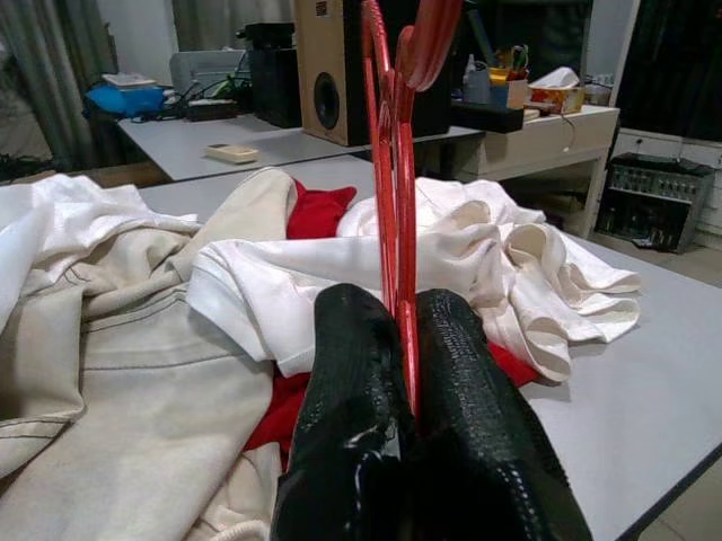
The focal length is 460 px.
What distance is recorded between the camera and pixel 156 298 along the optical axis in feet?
0.875

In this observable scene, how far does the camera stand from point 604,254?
1.502ft

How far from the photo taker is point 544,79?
121.2 centimetres

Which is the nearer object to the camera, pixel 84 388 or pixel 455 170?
pixel 84 388

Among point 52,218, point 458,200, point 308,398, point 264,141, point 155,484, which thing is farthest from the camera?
point 264,141

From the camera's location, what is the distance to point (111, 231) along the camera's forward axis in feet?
1.158

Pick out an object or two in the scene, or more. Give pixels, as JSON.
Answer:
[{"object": "hanger", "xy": [392, 169]}]

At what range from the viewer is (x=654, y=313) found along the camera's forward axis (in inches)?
14.05

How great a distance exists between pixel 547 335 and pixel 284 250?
0.177 m

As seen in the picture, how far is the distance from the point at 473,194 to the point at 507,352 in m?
0.233

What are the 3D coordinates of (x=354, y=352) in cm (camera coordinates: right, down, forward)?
(-0.1, 1.3, 6.9)

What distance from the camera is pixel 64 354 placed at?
22.8 centimetres

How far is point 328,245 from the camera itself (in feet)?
0.829

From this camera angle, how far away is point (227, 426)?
21.7cm

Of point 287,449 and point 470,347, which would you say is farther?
point 287,449

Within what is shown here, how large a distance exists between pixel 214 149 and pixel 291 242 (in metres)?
0.663

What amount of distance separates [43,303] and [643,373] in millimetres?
352

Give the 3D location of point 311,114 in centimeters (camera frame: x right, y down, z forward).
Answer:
(-11.0, -33.1, 99.3)
